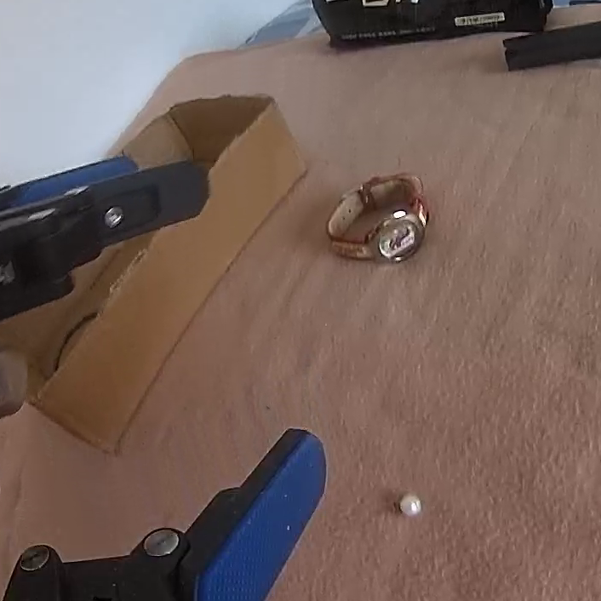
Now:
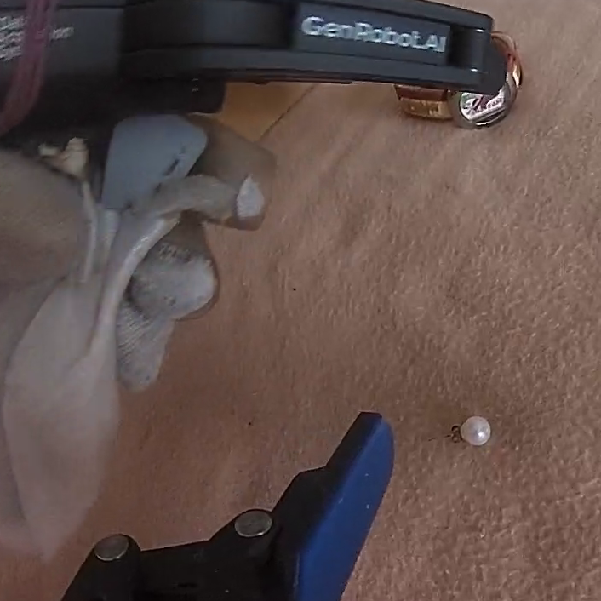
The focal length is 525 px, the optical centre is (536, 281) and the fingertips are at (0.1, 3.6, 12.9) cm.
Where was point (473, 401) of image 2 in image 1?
[407, 483]
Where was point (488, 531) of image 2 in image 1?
[426, 574]
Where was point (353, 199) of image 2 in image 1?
[304, 331]
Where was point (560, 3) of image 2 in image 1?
[462, 131]
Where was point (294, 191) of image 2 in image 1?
[257, 323]
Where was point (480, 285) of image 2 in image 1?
[405, 397]
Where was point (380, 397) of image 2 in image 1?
[341, 486]
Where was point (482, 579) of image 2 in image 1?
out of view
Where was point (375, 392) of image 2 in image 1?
[337, 483]
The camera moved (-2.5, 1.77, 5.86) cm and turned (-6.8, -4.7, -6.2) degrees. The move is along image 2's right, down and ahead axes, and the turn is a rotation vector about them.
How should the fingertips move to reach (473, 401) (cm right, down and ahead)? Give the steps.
Same point in image 1: (407, 483)
Lens distortion: too large to triangulate
Estimated depth ≈ 15.5 cm
Right of the camera = (x − centre x) × depth / focal length = (473 − 536) × 15.5 / 525 = -1.9 cm
Down from the camera = (y − centre y) × depth / focal length = (401 − 281) × 15.5 / 525 = 3.5 cm
From the fingertips = (right, down, depth) − fingertips = (-1.9, 3.5, 15.5) − (0.1, 3.6, 12.9) = (-2.0, -0.1, 2.6) cm
Between the fingers? no
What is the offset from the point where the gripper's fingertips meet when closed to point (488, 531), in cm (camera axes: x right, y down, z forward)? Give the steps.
Same point in image 1: (426, 574)
Lens distortion: too large to triangulate
Estimated depth ≈ 13.2 cm
Right of the camera ≈ -1.3 cm
Down from the camera ≈ 6.9 cm
From the fingertips = (right, down, depth) − fingertips = (-1.3, 6.9, 13.2) − (0.1, 3.6, 12.9) = (-1.4, 3.3, 0.3) cm
Between the fingers? no
